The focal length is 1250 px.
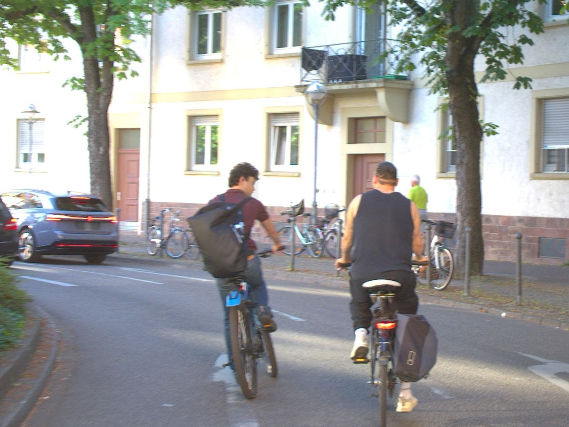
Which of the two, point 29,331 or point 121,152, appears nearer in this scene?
point 29,331

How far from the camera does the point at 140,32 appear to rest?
1278 inches

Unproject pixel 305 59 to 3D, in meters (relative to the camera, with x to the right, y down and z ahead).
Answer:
(0.54, -3.90, 31.93)

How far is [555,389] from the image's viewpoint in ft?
32.8

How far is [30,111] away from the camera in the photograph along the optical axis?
1518 inches

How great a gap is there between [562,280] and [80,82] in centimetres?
1510

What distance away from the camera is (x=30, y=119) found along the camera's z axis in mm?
38666

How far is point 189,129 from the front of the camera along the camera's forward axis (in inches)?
1374

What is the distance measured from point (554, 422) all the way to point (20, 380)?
3.83 metres

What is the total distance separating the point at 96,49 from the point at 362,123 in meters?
6.98

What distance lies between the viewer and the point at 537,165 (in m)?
25.6

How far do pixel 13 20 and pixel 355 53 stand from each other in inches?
352

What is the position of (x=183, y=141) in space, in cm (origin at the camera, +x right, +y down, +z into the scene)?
(-285, -200, 3509)

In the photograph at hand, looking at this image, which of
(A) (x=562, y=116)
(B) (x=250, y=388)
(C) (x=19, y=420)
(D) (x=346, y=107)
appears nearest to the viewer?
(C) (x=19, y=420)

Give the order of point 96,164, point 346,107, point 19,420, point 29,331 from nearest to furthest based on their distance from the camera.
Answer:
point 19,420, point 29,331, point 346,107, point 96,164

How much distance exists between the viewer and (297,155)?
106 ft

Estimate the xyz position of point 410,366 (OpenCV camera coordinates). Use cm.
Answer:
(75, 90, 739)

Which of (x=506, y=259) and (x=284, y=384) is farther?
(x=506, y=259)

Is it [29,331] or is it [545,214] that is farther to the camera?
[545,214]

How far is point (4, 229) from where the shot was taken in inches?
802

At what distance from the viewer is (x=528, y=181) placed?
25.8 m

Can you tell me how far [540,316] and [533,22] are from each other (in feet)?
22.1

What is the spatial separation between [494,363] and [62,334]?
4.29 m
